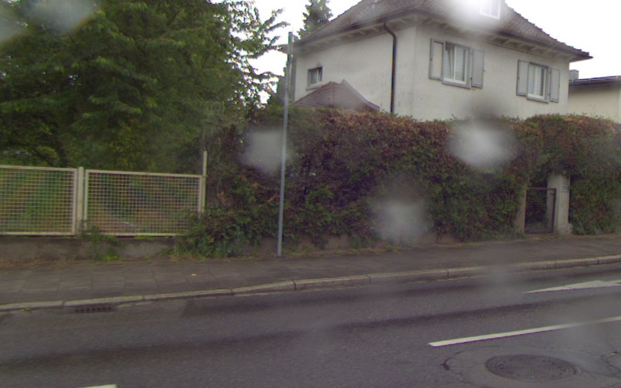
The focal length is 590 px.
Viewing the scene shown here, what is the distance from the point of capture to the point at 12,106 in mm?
15124

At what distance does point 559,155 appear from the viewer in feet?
46.1

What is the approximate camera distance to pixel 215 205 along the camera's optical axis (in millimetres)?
10597

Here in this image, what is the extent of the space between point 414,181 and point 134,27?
20.9 ft

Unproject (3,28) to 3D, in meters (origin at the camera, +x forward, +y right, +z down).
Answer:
(11.15, -5.31, -2.80)

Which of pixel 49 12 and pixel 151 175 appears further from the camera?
pixel 151 175

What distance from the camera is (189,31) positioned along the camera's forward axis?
12.5 metres

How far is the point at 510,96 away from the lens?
858 inches

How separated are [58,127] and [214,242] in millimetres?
4524

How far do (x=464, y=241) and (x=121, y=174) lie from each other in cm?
700

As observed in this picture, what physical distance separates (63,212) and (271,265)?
409 centimetres

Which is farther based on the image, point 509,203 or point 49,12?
point 509,203

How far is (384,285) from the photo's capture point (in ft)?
38.9

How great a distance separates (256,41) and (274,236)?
5.48 metres

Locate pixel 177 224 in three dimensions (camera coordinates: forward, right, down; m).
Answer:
(10.65, -2.25, 0.51)

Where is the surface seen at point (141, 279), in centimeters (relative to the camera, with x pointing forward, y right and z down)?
(828, -221, 109)

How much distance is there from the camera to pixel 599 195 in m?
14.8

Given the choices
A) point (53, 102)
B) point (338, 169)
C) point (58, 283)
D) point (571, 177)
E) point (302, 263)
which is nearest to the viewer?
point (58, 283)

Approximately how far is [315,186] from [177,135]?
9.31 ft

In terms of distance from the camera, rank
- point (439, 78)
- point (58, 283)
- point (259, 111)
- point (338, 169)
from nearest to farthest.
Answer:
1. point (58, 283)
2. point (259, 111)
3. point (338, 169)
4. point (439, 78)

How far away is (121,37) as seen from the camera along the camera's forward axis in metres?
11.7

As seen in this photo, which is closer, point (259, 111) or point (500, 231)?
point (259, 111)

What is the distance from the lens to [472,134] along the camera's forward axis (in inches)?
490
